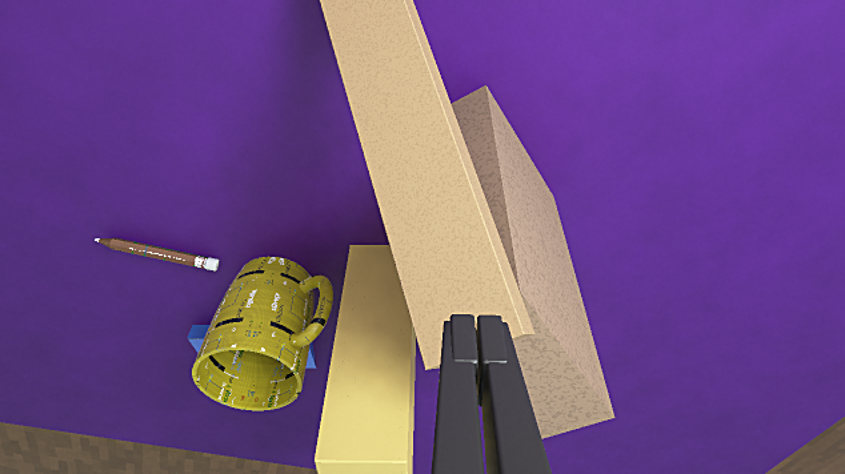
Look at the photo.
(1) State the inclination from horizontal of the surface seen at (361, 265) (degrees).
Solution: 90
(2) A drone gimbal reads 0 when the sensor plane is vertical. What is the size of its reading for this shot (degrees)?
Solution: 48
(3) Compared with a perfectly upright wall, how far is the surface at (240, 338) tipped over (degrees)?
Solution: 0
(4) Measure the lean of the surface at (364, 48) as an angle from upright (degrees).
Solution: 34
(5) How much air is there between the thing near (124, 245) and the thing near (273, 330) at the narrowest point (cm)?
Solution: 1.6
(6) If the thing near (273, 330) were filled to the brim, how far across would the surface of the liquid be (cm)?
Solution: 7.1
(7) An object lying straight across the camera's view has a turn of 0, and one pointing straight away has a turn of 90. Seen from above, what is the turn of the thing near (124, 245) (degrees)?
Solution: 17
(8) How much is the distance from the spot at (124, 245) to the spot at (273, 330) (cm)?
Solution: 14.8
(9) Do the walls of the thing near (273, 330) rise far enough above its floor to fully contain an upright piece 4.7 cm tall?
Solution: Yes.
